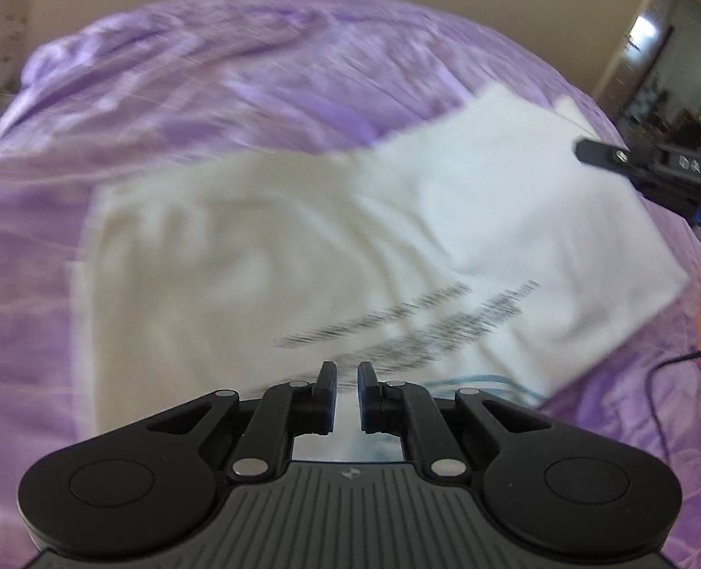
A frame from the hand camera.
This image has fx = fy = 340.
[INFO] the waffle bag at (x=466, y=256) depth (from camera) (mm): Waffle bag not found
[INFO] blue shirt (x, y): No blue shirt in view
[INFO] purple bedspread visible: Yes
[INFO] white T-shirt (x, y): (x=304, y=268)
